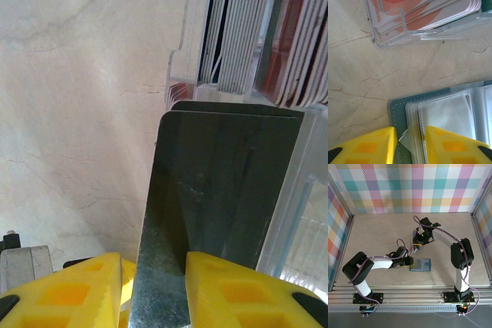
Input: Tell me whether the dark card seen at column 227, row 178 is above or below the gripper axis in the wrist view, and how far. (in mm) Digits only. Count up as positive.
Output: +32
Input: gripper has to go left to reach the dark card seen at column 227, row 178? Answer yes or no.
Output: No
